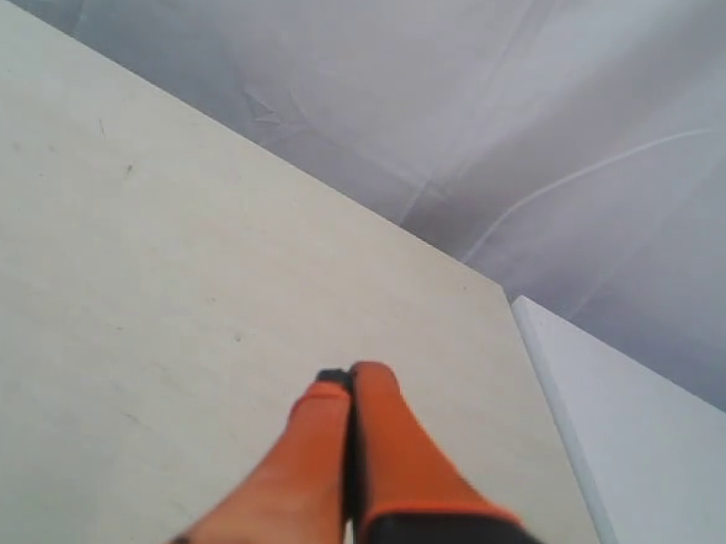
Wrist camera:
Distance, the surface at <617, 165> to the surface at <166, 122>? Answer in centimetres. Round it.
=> 55
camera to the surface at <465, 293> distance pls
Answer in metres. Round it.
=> 0.68
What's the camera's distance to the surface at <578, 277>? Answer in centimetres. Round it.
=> 88
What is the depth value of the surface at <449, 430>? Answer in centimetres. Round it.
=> 48
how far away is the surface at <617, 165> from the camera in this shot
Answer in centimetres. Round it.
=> 78
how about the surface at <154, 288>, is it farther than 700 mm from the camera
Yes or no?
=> no
